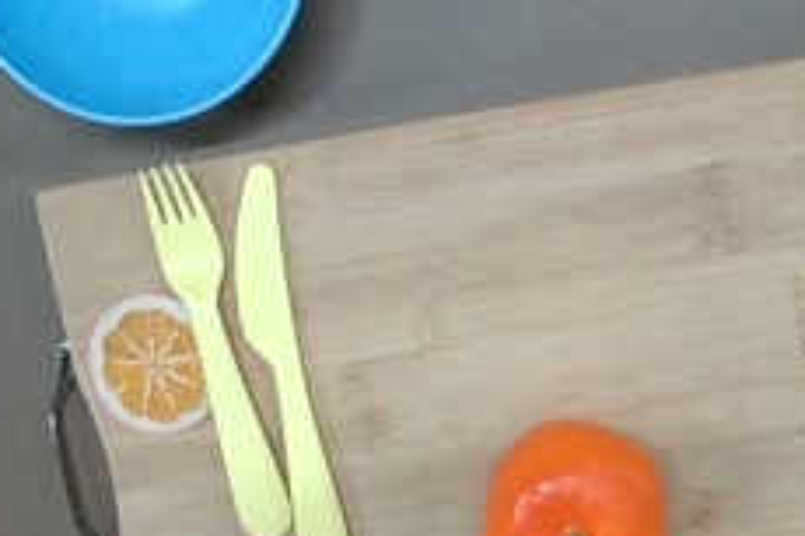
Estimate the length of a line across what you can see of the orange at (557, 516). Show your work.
Actual span ≈ 6.9 cm
Opposite edges: (484, 516), (666, 516)
Span in pixels = 666 - 484 = 182 px
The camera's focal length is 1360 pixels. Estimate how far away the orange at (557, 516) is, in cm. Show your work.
Depth = focal length × actual span / span in pixels = 1360 × 6.9 / 182 = 51.6 cm
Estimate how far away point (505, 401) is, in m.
0.557
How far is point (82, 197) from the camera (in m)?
0.545
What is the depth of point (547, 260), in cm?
54.5
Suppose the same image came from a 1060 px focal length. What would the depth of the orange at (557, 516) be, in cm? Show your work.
Depth = focal length × actual span / span in pixels = 1060 × 6.9 / 182 = 40.2 cm
